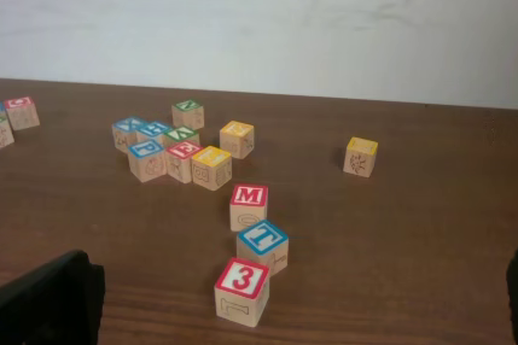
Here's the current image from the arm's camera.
### If a divider is placed between the cube at [210, 164] and the yellow block at [360, 145], on which side of it in the image does the cube at [210, 164] end up, right or left?
a: right b: left
b

### Starting at the cube at [210, 164] in the picture, which direction, right or left, leads horizontally to the yellow block at [360, 145]?
a: right b: left
a

